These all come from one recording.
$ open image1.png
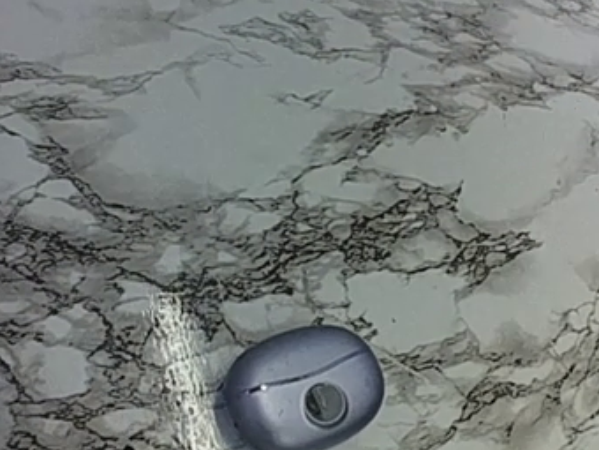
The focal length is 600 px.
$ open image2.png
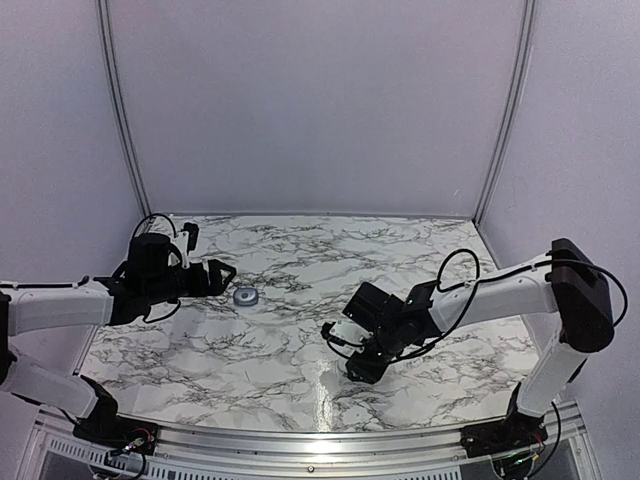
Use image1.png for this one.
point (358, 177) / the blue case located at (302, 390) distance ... 12.9 cm
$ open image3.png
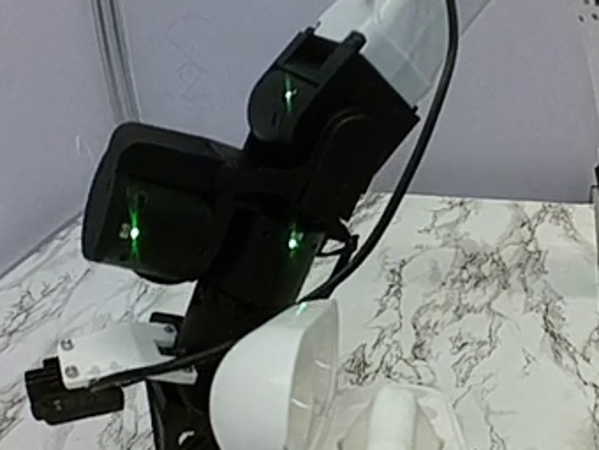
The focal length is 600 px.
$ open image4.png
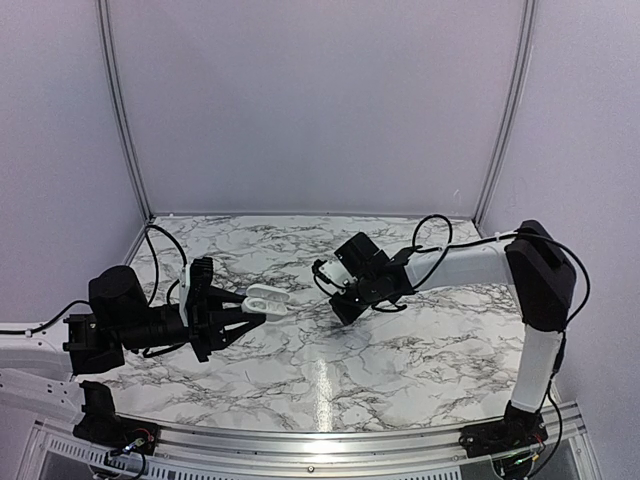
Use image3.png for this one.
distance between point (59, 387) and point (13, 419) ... 25.9 cm
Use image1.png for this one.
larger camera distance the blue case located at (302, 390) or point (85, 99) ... point (85, 99)
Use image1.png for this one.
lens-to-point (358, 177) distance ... 30.5 cm
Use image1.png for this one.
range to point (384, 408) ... 24.7 cm
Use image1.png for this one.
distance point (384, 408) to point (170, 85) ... 18.9 cm
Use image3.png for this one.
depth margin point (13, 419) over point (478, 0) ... 20.2 cm
